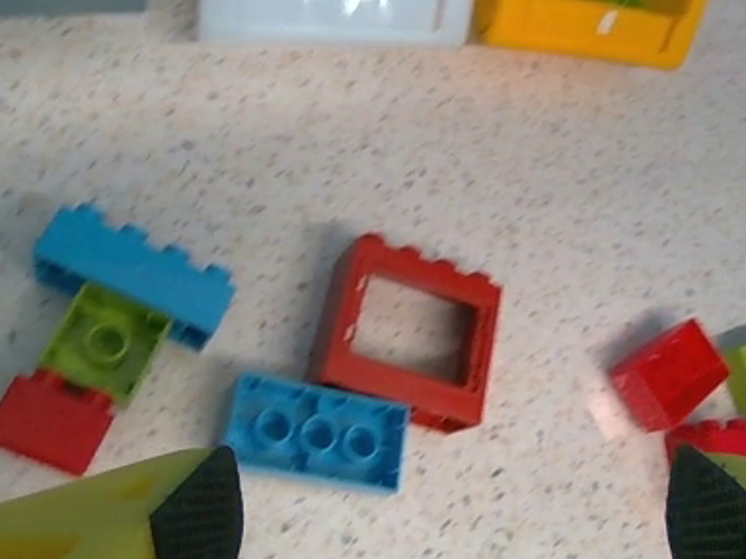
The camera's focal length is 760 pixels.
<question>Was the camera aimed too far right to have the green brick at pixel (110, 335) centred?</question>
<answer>yes</answer>
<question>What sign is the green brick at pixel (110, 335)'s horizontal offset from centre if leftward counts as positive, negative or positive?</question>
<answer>positive</answer>
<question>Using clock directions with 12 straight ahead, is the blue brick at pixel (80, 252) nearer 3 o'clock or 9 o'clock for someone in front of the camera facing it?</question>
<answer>3 o'clock</answer>
